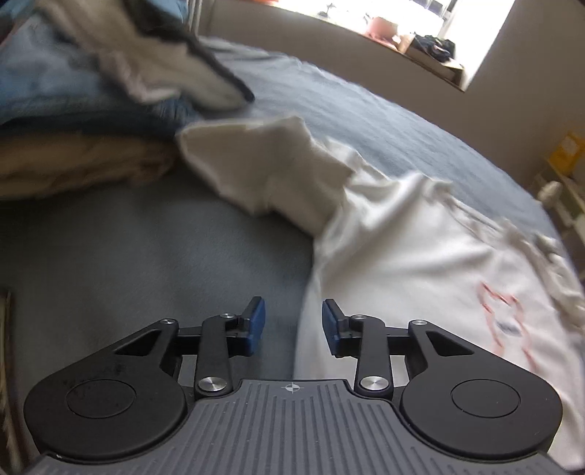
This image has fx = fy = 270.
Of the two, pixel column 424, row 108 and pixel column 323, row 366, which is closest to the camera? -> Pixel column 323, row 366.
In terms of distance to the camera, which is greater: pixel column 322, row 149 or pixel column 227, row 451? -> Pixel column 322, row 149.
Looking at this photo, is pixel column 480, row 206 farther from the camera than pixel column 292, row 197? Return a boolean. -> True
Guess how far pixel column 157, row 155 is from the lens. Don't use digits. -> Two hundred twenty-two millimetres.
What's the length of the vector from pixel column 424, row 108 to pixel column 323, row 366? Don't use digits. -> One thousand four hundred twenty-three millimetres.
What's the as-the-crow-flies distance from pixel column 480, row 206 to pixel column 322, row 149? Don't use digits. -> Three hundred sixty millimetres.
